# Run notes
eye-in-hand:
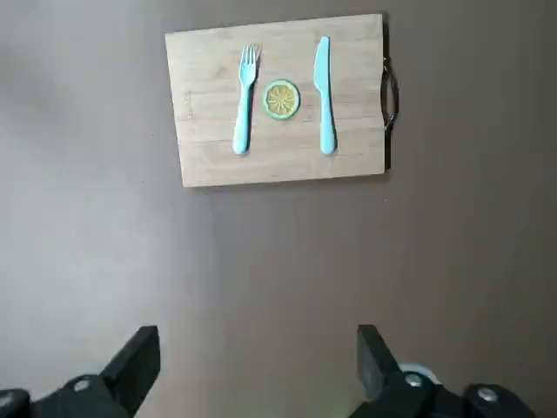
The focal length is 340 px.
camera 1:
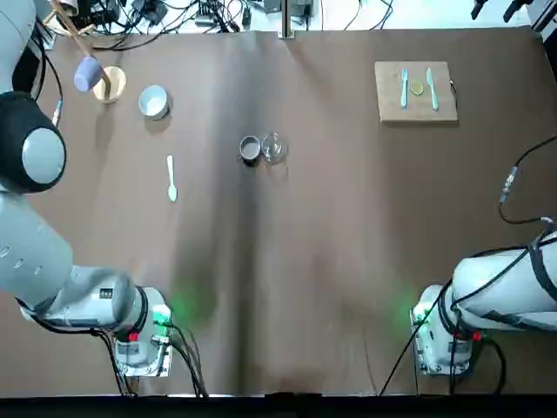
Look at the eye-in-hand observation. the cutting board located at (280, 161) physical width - 0.24 metres
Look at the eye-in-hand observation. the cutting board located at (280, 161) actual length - 0.36 metres
